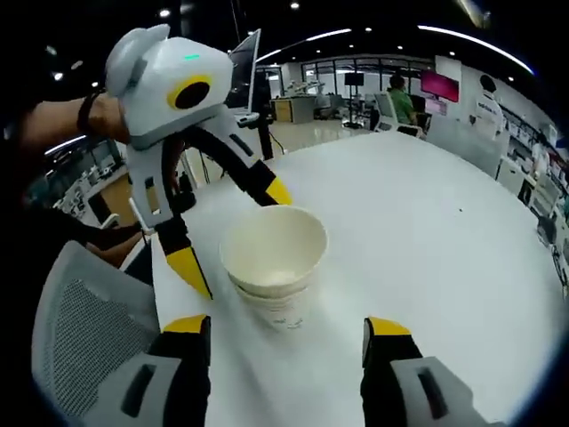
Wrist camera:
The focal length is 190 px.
### How far is the white table at (427, 231) located from the spot at pixel (336, 246)?
7.1 inches

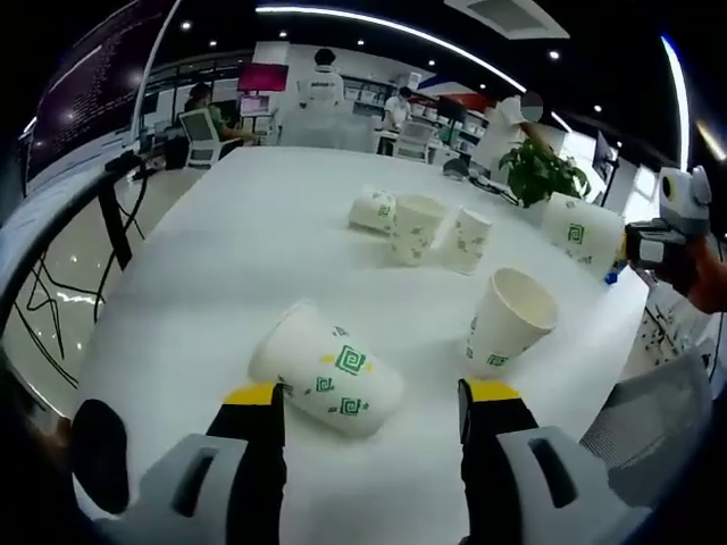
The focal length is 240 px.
### How far is the white desk at (227, 262) located from the upright cup at (504, 321)?
11.9 inches

